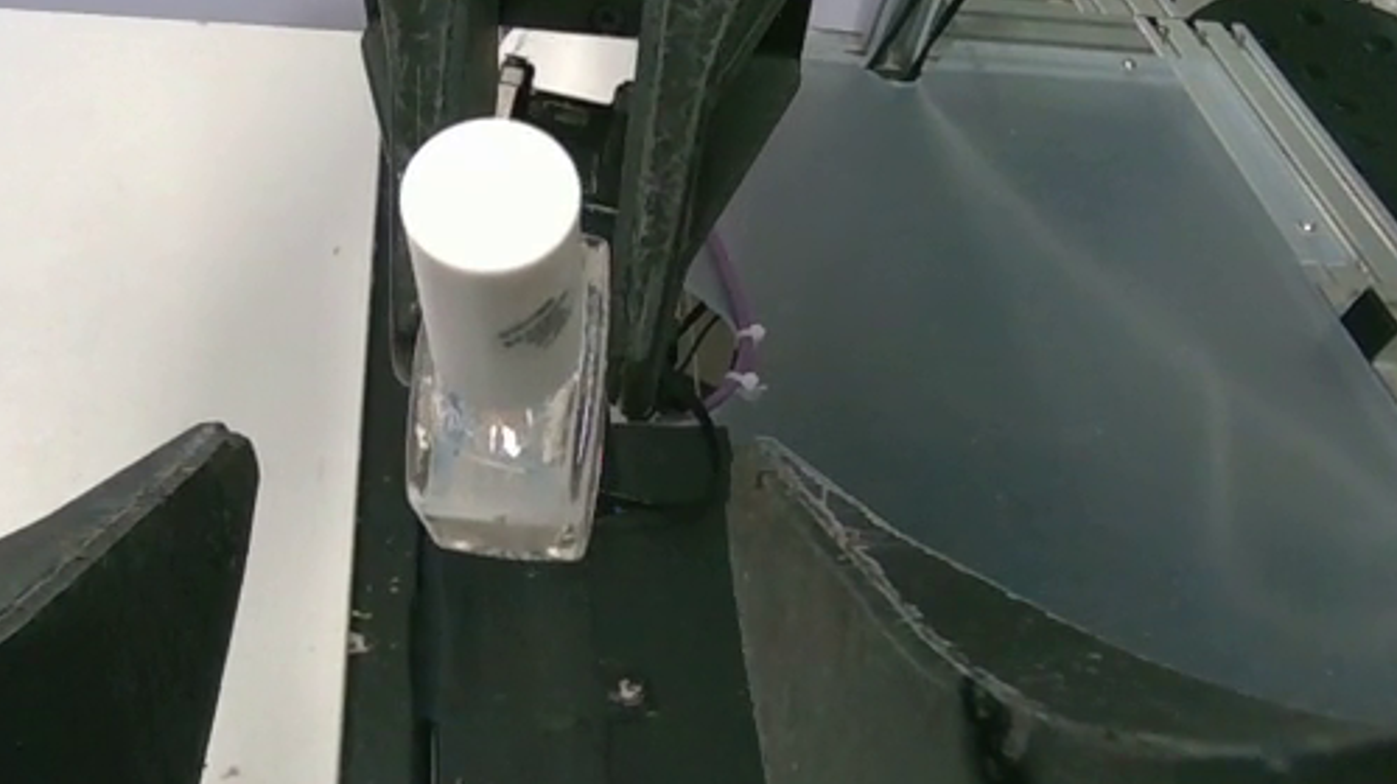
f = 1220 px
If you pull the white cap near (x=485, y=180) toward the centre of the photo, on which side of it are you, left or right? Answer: right
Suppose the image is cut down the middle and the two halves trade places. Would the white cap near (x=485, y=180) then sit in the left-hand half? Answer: no
